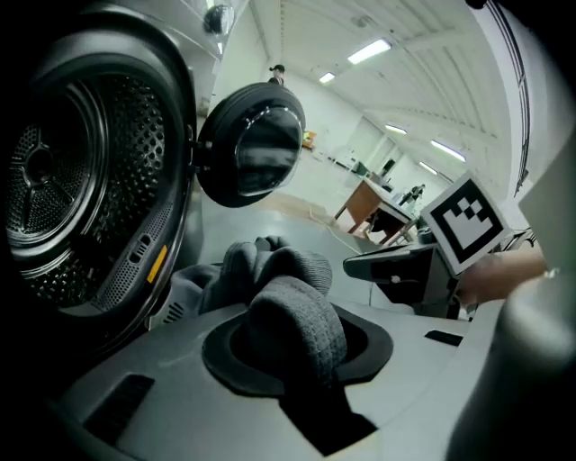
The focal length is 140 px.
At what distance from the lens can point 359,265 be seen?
0.522 feet

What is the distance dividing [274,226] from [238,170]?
0.573 metres

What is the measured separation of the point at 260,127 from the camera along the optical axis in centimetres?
32.7

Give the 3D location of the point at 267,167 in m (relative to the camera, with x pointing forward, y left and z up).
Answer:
(0.483, 0.087, 0.232)

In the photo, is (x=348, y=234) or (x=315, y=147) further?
(x=315, y=147)

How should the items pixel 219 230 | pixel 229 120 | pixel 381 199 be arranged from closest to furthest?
pixel 229 120 → pixel 219 230 → pixel 381 199

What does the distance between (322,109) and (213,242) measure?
6052mm

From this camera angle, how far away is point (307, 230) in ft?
3.396

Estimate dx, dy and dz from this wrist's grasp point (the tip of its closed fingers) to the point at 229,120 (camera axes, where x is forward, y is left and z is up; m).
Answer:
(0.150, 0.157, 0.318)

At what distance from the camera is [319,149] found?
5.206m

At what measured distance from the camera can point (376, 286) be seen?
879mm

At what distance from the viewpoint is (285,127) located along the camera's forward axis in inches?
15.70

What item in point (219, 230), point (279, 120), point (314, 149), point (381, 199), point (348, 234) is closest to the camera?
point (279, 120)

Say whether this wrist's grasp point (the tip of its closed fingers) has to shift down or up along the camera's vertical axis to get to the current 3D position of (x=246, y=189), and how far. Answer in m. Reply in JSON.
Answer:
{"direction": "up", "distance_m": 0.189}

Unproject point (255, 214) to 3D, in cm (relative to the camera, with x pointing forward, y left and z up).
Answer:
(92.3, 24.8, 10.3)

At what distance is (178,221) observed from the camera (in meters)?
0.335

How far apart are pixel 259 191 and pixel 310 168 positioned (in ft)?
10.623

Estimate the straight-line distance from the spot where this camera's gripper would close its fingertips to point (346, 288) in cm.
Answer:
80.7

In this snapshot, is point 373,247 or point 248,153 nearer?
point 248,153

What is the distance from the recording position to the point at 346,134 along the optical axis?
482.2cm

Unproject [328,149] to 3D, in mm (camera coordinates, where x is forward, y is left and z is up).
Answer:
(5210, -1619, 3439)

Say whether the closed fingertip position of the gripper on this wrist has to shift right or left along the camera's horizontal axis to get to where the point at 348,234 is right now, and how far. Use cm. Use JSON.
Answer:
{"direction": "right", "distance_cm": 54.4}

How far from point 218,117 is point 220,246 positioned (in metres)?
0.573

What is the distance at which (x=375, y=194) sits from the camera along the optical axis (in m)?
1.054

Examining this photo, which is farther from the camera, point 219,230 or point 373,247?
point 373,247

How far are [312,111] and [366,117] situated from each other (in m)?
2.300

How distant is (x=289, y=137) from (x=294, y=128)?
0.039 m
